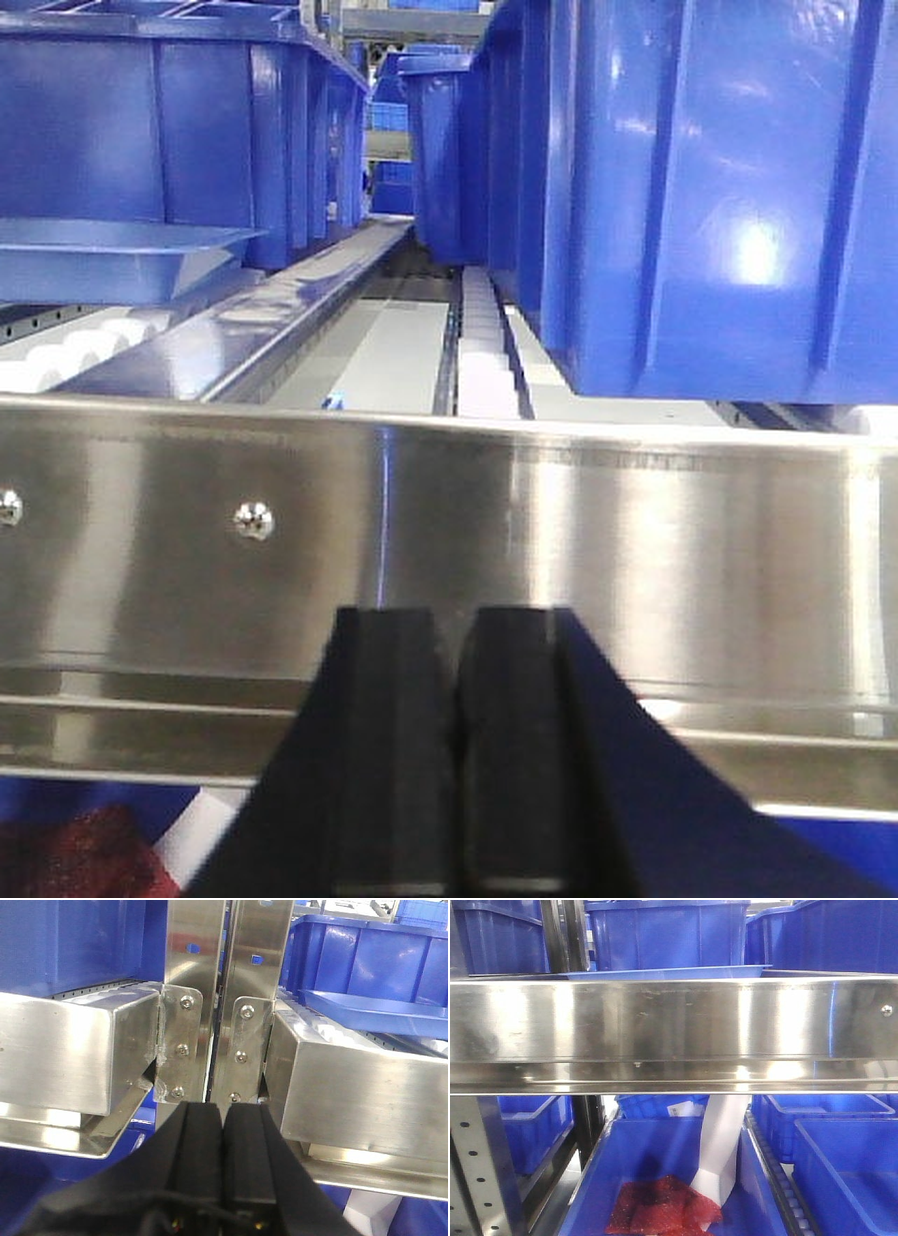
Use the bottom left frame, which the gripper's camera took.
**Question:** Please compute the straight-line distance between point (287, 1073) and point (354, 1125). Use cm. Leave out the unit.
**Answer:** 5.1

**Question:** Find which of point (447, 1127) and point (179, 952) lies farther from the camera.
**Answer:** point (179, 952)

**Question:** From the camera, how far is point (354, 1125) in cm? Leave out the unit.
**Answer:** 21.4

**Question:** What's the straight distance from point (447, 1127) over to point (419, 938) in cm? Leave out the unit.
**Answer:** 60.9

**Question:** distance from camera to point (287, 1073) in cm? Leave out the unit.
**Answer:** 21.9

